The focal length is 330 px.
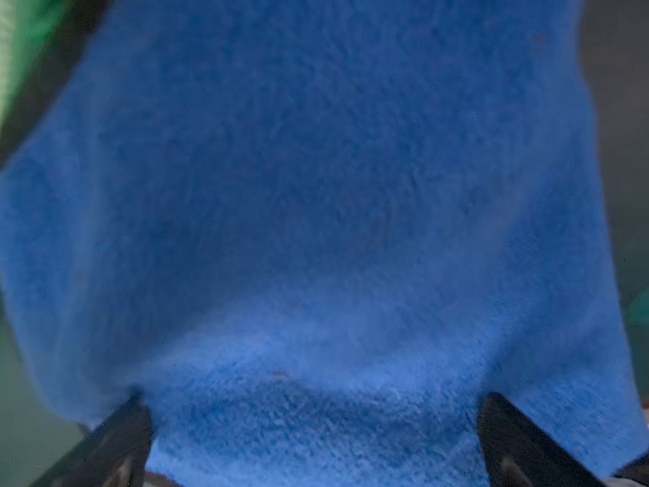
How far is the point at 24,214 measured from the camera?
0.082m

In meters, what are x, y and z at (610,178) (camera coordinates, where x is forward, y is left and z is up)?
(0.097, -0.079, 0.017)

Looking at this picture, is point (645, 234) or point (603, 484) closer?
point (603, 484)

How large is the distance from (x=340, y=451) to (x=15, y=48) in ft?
0.411

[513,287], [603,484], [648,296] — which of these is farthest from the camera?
[648,296]

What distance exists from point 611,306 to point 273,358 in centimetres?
9.4

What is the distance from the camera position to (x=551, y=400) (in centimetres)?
10.3

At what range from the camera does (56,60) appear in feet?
0.230

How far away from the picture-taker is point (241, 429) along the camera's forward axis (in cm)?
9.4

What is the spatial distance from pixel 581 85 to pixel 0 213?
14.7 centimetres

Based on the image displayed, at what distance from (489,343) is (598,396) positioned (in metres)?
0.037

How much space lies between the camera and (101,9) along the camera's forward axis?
6.5 cm

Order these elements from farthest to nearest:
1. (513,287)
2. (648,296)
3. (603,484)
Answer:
(648,296), (513,287), (603,484)

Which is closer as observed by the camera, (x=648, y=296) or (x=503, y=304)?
(x=503, y=304)

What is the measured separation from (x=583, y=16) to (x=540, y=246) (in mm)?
49

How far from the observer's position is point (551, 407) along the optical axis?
0.338ft

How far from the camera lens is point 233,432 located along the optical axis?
94 millimetres

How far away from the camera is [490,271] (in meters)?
0.090

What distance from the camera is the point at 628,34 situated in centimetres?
7.7

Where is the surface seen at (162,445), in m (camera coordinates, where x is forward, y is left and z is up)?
(0.096, 0.047, -0.054)

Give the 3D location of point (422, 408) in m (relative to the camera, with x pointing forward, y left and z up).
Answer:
(0.100, -0.028, -0.044)

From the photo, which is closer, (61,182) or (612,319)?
(61,182)

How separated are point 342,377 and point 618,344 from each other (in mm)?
79
